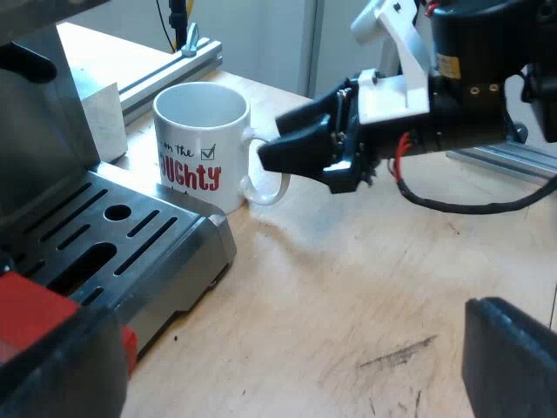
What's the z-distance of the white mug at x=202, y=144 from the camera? 42.0cm
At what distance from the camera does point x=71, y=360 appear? 9.4cm
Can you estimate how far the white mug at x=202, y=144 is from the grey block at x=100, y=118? 12.4cm
